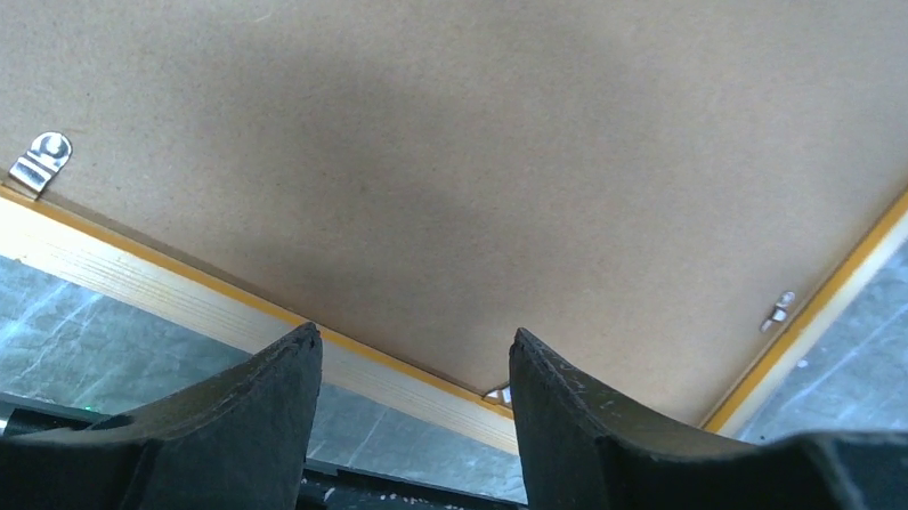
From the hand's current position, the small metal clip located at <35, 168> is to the left.
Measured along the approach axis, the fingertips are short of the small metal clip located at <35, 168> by 20 millimetres.
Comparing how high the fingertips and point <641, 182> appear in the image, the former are lower.
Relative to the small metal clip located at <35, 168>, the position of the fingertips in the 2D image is lower.
